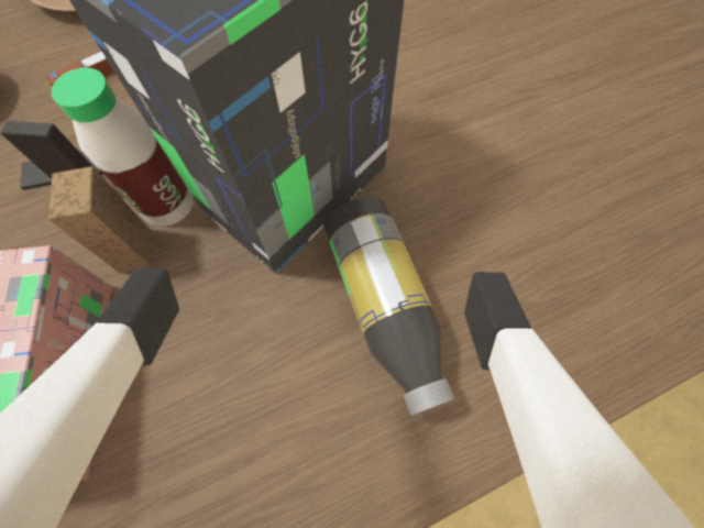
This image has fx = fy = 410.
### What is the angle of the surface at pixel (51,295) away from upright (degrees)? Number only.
0

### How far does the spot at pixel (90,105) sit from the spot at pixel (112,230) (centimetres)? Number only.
8.0

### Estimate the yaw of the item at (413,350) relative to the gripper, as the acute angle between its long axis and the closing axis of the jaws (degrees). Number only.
70

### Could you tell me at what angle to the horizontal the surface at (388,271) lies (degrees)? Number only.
5

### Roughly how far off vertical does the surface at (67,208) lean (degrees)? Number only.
89

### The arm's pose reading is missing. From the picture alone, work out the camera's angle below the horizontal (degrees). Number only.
66

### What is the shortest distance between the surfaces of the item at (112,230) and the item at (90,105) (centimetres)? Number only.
0.5

